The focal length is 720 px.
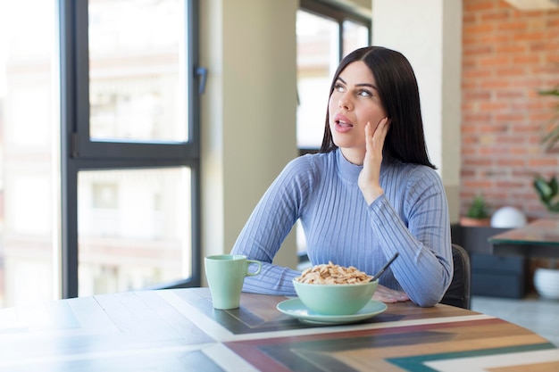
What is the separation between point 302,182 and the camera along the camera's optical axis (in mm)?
1770

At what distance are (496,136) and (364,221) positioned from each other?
150 inches

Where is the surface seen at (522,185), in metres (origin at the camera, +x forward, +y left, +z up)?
(5.15, -1.73, 0.01)

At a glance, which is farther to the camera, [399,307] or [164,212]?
[164,212]

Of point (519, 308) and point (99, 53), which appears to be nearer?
point (99, 53)

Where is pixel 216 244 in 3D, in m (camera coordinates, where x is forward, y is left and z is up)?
(3.39, 0.29, -0.28)

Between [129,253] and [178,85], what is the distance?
81 cm

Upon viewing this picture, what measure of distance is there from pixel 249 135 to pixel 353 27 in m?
1.83

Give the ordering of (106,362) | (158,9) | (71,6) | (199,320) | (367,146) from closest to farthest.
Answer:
1. (106,362)
2. (199,320)
3. (367,146)
4. (71,6)
5. (158,9)

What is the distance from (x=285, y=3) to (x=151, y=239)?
1.44m

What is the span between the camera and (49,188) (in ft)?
8.98

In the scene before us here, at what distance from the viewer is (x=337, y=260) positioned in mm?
1682

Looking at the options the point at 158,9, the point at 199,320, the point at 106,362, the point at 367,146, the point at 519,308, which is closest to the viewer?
the point at 106,362

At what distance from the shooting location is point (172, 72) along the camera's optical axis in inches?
131

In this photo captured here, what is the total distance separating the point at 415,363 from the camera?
1.02m

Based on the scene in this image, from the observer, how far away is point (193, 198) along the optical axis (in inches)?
133

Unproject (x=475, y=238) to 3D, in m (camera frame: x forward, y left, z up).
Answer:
(4.50, -1.22, -0.33)

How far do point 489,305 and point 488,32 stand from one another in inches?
77.4

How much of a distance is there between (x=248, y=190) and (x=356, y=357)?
250 cm

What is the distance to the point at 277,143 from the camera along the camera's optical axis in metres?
3.75

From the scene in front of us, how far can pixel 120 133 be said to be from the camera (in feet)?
9.86

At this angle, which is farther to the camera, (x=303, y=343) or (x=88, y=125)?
(x=88, y=125)

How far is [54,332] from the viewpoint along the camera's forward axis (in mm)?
1208
